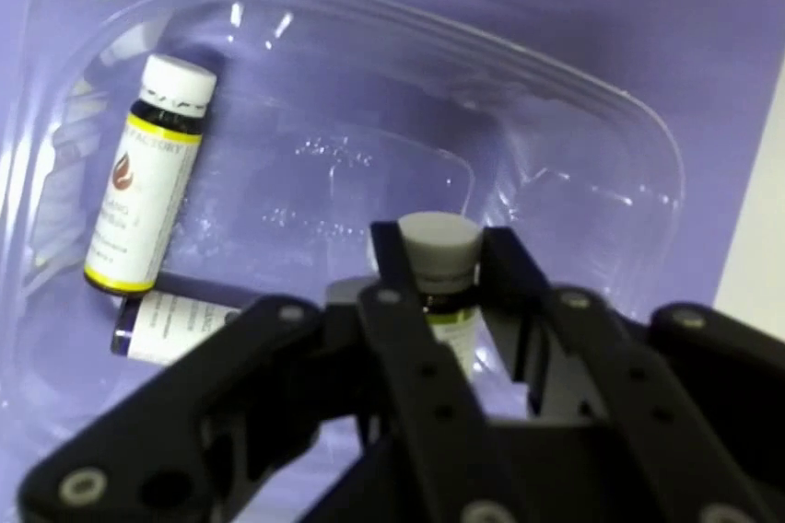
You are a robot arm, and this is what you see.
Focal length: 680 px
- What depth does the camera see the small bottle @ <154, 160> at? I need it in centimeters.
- Maybe 21.0 centimeters.
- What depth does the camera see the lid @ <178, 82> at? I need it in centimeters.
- Maybe 20.6 centimeters.
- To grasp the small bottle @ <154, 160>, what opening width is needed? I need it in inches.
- I'd put it at 0.9 inches.
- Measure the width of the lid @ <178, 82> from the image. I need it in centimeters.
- About 1.5 centimeters.
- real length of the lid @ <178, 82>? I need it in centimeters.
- 2.2 centimeters or so.
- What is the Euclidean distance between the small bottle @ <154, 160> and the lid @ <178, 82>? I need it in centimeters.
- About 2.5 centimeters.
